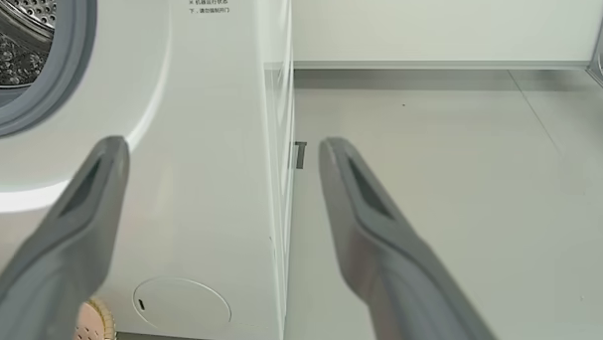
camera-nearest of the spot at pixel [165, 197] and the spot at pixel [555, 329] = spot at pixel [165, 197]
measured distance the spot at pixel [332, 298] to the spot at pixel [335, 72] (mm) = 659
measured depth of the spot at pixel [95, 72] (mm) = 376
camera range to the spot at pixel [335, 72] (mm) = 1184
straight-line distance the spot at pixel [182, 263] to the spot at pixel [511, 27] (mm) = 788
